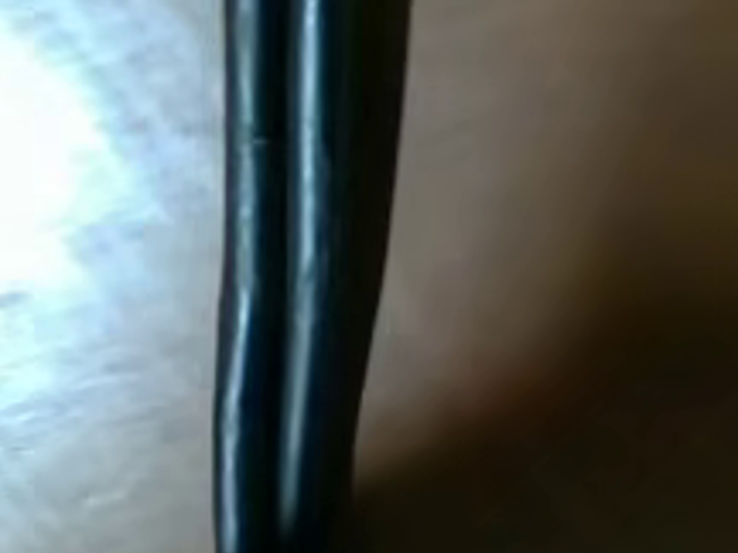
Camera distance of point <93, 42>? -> The distance between the lens and point <93, 42> is 8.2 centimetres.
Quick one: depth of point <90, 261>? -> The distance between the camera and point <90, 261> comes out to 8.8 centimetres.
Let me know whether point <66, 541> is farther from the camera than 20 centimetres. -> no
